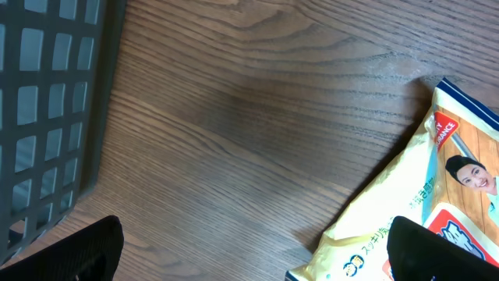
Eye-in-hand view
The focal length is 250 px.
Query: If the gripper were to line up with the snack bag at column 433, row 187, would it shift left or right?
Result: Right.
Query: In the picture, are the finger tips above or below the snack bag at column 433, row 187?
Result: Below.
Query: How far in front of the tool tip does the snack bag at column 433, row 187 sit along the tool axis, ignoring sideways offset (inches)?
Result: 3.2 in.
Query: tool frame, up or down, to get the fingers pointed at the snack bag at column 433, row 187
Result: Down.
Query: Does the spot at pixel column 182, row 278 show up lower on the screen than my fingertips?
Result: Yes.
